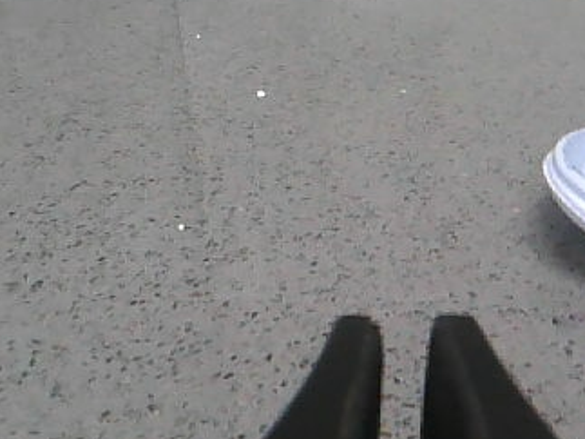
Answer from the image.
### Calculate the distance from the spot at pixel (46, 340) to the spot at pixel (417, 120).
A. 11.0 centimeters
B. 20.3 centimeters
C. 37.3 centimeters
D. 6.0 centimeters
B.

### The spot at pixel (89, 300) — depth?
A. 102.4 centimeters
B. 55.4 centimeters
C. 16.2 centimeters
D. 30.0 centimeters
D.

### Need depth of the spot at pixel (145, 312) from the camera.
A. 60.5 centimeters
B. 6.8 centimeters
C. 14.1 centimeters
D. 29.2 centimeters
D.

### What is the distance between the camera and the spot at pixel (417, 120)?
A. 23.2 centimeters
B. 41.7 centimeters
B.

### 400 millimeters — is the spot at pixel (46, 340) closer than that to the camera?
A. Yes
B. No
A.

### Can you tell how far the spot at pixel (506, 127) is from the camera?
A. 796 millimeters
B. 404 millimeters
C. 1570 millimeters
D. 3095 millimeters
B.

